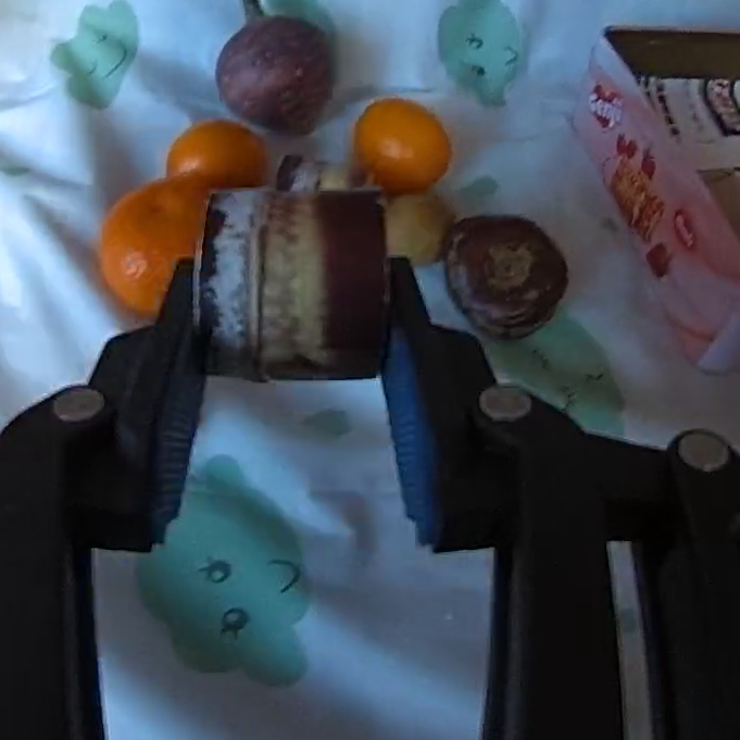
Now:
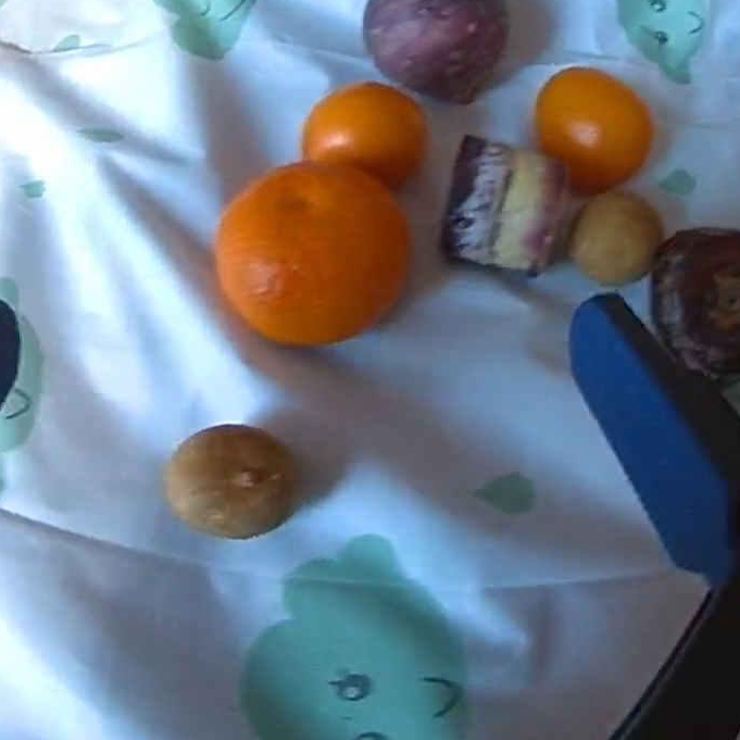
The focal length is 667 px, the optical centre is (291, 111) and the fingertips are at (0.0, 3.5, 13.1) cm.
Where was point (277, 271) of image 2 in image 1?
[142, 258]
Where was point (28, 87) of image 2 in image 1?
out of view
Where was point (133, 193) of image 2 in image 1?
[38, 214]
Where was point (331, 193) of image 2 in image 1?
[182, 200]
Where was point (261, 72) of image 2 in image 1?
[138, 116]
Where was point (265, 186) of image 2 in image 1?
[134, 198]
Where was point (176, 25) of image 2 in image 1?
[69, 81]
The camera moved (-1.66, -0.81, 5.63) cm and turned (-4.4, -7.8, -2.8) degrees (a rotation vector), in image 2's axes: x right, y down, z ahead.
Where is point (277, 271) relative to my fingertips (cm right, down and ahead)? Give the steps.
In image 1: (142, 258)
Lens distortion: small
Corrected for the turn = (142, 258) rotated by (4.4, 7.8, 2.8) degrees = (231, 198)
Parallax in y = 198 − 271 = -73 px
Pixels from centre = 198 − 111 = 87 px
Depth = (focal length × move down − pixels from centre × move ahead) / parallax = (667 × (-0.81) − 87 × 5.63) / (-73) = (-540.27 − 489.81) / (-73) = -1030.08 / (-73) = 14.1 cm
Right of the camera = (x − centre x) × depth / focal length = (277 − 291) × 14.1 / 667 = -0.3 cm
Down from the camera = (y − centre y) × depth / focal length = (271 − 111) × 14.1 / 667 = 3.4 cm
From the fingertips = (right, down, depth) − fingertips = (-0.3, 3.4, 14.1) − (0.0, 3.5, 13.1) = (-0.3, -0.1, 1.0) cm
If I closed now, would that point be between the fingertips? maybe
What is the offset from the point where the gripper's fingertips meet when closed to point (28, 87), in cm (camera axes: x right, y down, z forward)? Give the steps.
In image 1: out of view, so can't triangulate
Depth by eye ≈ 23.7 cm
Right of the camera ≈ -9.9 cm
Down from the camera ≈ -0.9 cm
From the fingertips = (right, down, depth) − fingertips = (-9.9, -0.9, 23.7) − (0.0, 3.5, 13.1) = (-9.9, -4.4, 10.6) cm
If I closed now, would that point be between the fingertips? no
